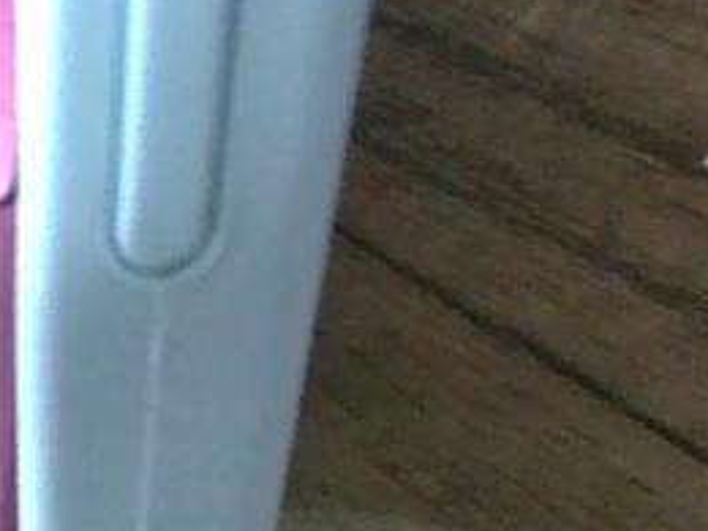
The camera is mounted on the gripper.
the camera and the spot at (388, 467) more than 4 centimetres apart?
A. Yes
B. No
A
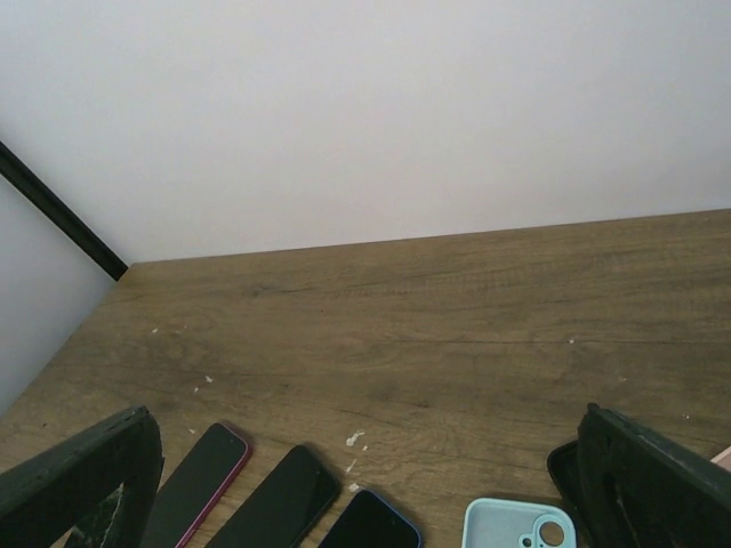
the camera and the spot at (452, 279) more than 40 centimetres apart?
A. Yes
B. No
A
